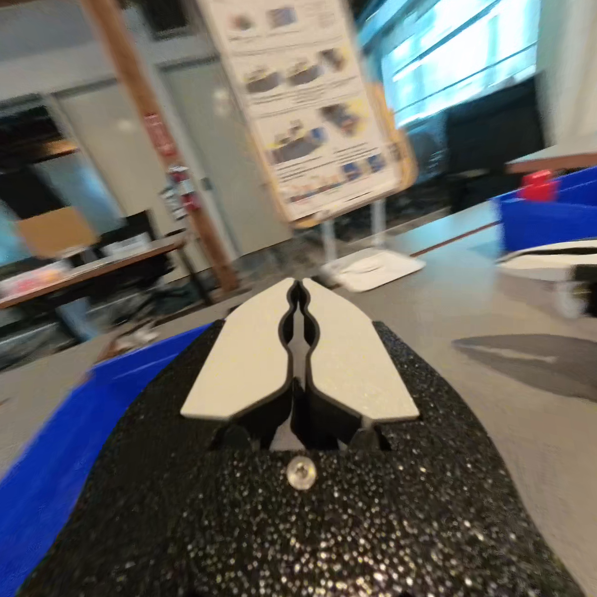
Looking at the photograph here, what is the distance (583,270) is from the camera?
205 mm

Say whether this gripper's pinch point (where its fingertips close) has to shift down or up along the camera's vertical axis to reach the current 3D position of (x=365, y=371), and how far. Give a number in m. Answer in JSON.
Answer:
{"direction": "down", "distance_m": 0.031}

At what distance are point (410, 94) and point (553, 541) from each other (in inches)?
260.24

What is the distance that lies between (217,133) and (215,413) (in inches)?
159.59

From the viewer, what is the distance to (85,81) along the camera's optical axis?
2770 mm

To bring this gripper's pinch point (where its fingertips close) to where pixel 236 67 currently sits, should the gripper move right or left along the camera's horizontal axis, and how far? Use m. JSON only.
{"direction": "left", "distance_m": 0.111}

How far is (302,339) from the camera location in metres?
0.431

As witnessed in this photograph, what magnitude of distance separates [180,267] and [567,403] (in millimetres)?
4134

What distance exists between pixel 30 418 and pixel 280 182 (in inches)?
22.84

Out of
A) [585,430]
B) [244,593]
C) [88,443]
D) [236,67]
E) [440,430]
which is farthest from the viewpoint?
[236,67]

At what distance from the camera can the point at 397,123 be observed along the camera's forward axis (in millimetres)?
559

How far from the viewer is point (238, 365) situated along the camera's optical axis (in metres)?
0.077

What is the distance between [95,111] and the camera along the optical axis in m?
2.908

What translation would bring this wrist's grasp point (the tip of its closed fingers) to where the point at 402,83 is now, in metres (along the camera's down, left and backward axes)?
(-4.211, -2.032, -4.765)

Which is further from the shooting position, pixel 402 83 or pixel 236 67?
pixel 402 83

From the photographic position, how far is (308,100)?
0.490 m

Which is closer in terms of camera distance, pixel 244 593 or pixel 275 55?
pixel 244 593

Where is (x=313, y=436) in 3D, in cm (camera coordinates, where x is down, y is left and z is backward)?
(14.9, -1.7, -27.1)

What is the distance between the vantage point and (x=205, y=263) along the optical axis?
3.825 m

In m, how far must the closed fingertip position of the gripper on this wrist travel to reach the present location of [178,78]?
4.130

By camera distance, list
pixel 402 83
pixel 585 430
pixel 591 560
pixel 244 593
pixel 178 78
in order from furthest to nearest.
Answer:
pixel 402 83 → pixel 178 78 → pixel 585 430 → pixel 591 560 → pixel 244 593

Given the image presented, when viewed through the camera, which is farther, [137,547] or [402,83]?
[402,83]

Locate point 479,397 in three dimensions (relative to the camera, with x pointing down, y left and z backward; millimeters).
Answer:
(102, -185, -256)

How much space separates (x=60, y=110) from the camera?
2820 millimetres

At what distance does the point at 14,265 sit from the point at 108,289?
118.43 inches

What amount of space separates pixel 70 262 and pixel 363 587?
7.153ft

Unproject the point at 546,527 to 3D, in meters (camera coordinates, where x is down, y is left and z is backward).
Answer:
(0.153, -0.166, -0.168)
